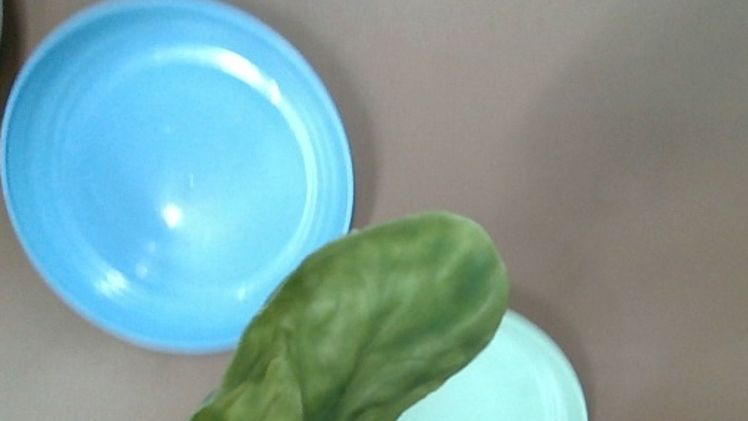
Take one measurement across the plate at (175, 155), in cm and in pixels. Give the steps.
Physical size ≈ 20.2 cm
Opposite edges: (49, 285), (286, 41)
Size in pixels = √((286 - 49)² + (285 - 41)²) = 340 px
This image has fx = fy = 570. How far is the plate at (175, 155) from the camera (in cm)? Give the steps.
Distance from the camera = focal length · physical size / size in pixels = 570 · 20.2 / 340 = 33.9 cm
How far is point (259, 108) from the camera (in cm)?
32.9
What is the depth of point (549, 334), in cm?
37.4
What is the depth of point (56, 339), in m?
0.375
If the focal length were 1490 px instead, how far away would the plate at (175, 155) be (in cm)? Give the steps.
Distance from the camera = focal length · physical size / size in pixels = 1490 · 20.2 / 340 = 88.5 cm
